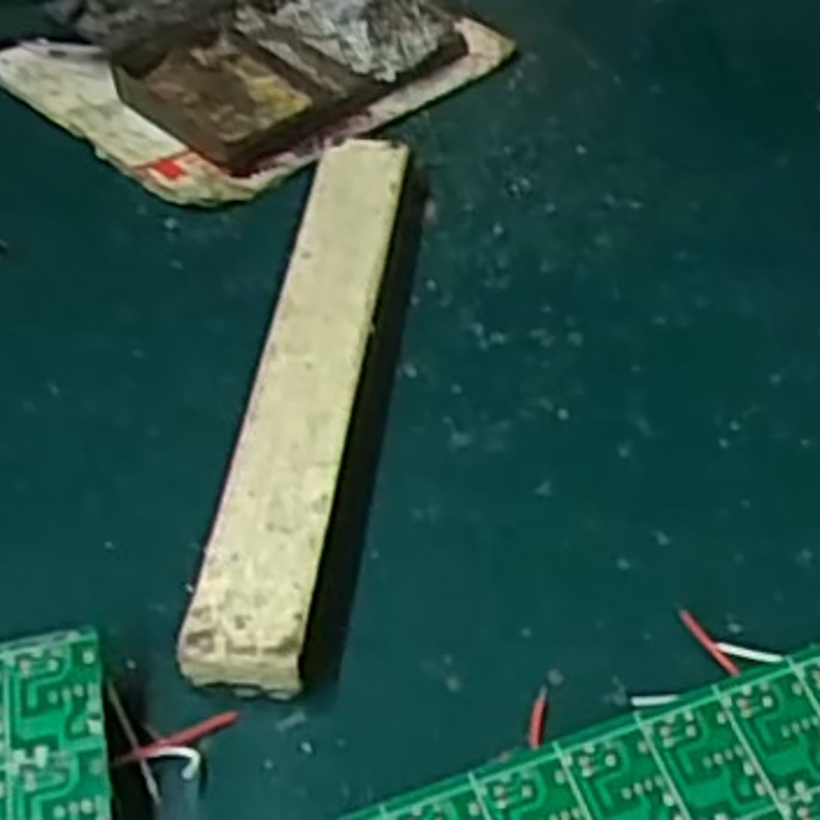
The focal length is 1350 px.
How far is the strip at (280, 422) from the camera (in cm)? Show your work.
Edge pixels: (348, 140), (238, 691)
Physical size ≈ 15.4 cm
Size in pixels = sqrt((348 - 238)^2 + (691 - 140)^2) = 562 px
Depth = focal length * physical size / size in pixels = 1350 * 15.4 / 562 = 37.0 cm
